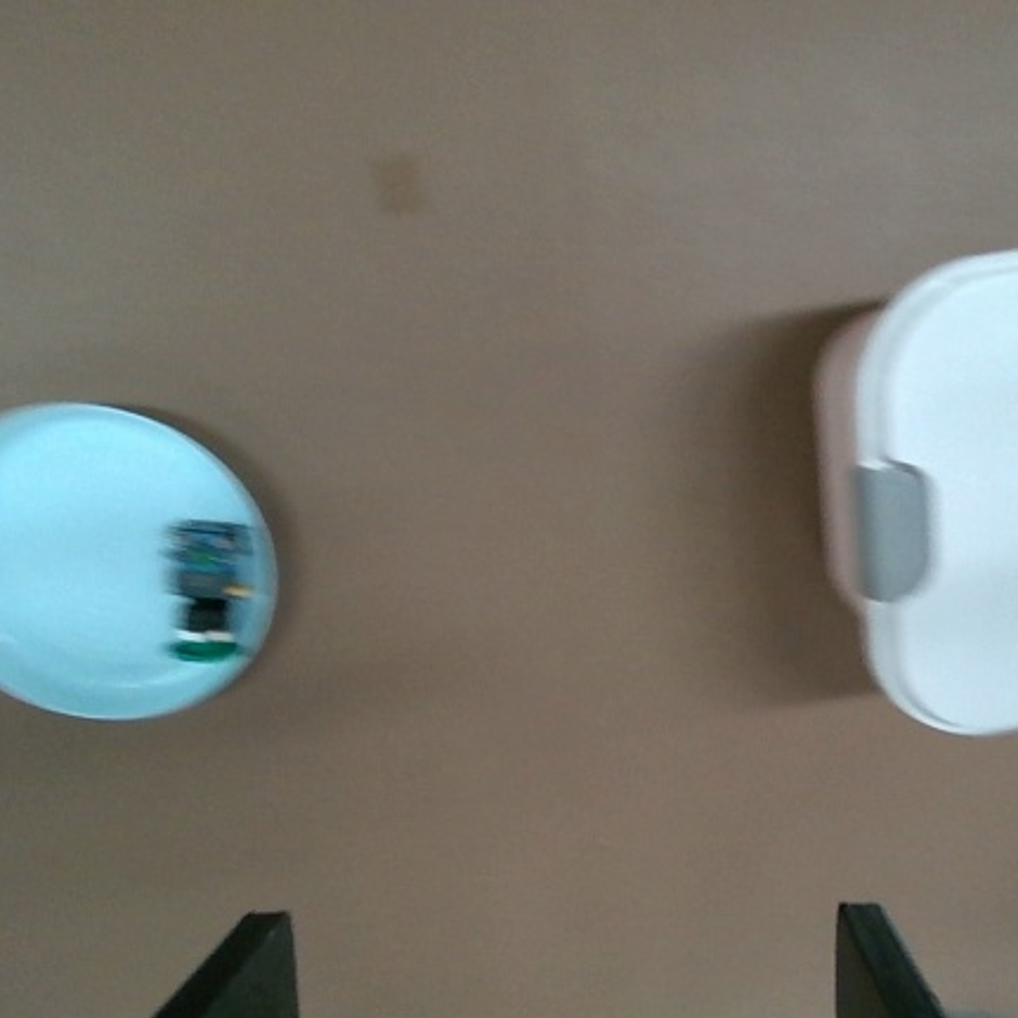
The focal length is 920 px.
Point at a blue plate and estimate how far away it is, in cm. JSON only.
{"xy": [41, 518], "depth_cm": 51.7}
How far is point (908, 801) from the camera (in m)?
0.65
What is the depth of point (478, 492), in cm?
55.2
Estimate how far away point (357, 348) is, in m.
0.52
